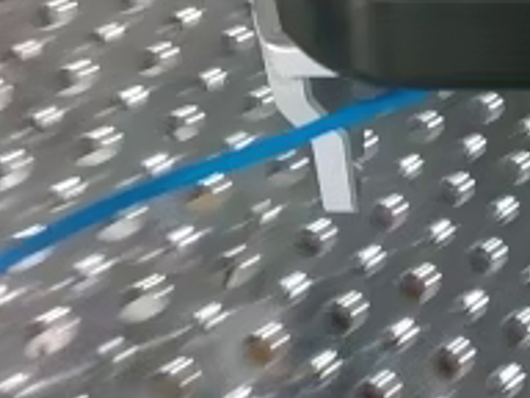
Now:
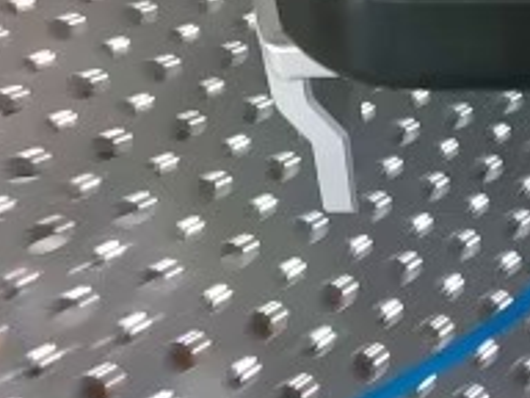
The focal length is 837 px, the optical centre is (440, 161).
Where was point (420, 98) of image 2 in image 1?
out of view
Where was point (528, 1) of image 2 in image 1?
on the gripper
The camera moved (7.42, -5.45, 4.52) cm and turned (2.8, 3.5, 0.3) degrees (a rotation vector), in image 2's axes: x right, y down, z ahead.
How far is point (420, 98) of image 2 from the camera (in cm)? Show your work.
In image 1: out of view, so can't triangulate
Depth by eye ~ 26.1 cm
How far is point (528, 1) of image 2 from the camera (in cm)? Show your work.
In image 1: it moves with the camera, so can't triangulate
Depth by eye ~ 8.2 cm
